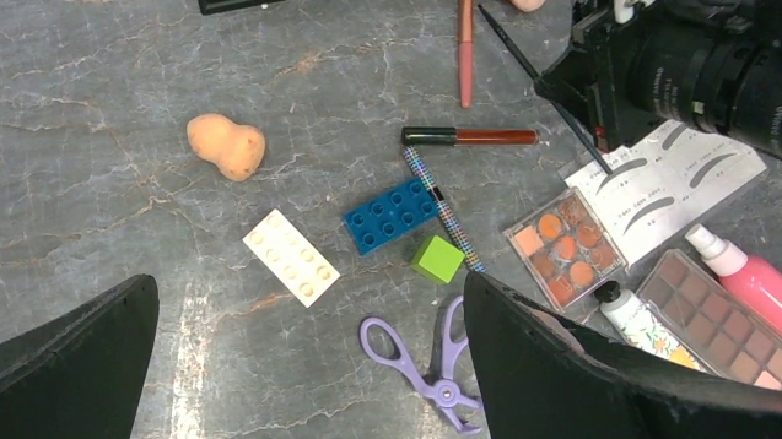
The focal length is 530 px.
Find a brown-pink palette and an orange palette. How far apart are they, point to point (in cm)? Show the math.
Brown-pink palette: pixel (713, 323), depth: about 39.0 cm
Orange palette: pixel (569, 254), depth: about 38.9 cm
Difference in the image plane: about 12.1 cm
Depth difference = 39.0 - 38.9 = 0.1 cm
Straight-line distance = sqrt(difference in the image plane^2 + depth difference^2) = sqrt(12.1^2 + 0.1^2) = 12.1 cm
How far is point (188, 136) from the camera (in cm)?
36.5
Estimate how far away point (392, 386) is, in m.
0.367
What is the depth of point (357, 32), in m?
0.406
